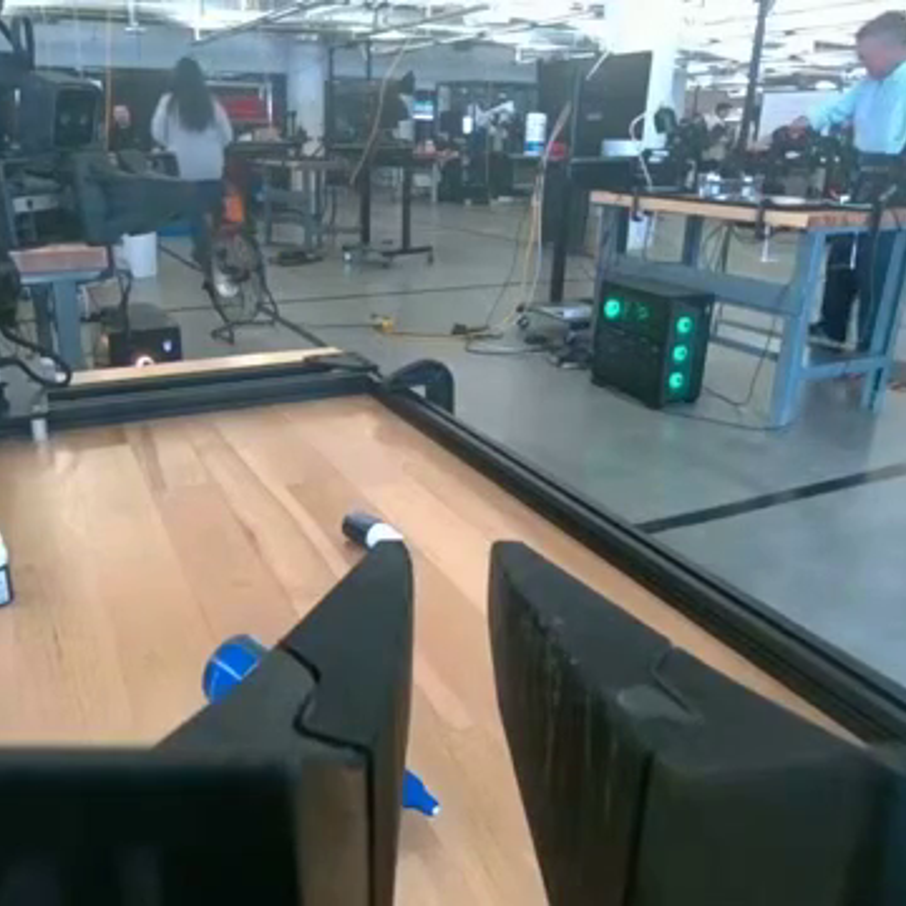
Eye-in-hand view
### Does the computer tower near (653, 315) surpass 3 feet in width?
[A] Yes
[B] No
[B] No

### How far is the computer tower near (653, 315) from me, looking through this camera?
[A] 2.4 feet
[B] 11.0 feet
[C] 5.2 feet
[B] 11.0 feet

